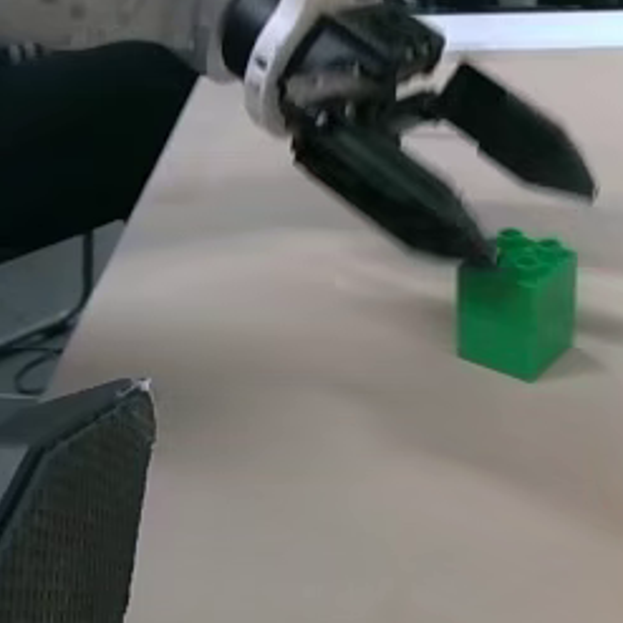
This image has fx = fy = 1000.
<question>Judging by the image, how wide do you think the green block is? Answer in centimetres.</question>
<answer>3.7 cm</answer>
